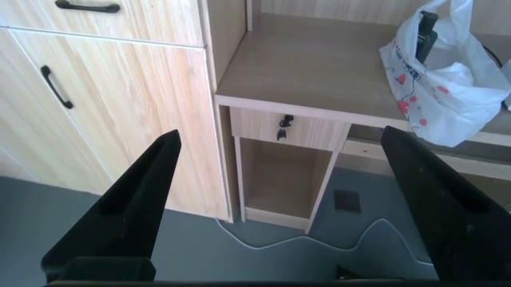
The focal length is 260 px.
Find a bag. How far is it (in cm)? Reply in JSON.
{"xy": [449, 91], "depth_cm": 45.5}
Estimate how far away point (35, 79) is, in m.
0.626
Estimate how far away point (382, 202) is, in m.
1.113
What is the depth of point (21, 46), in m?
0.563
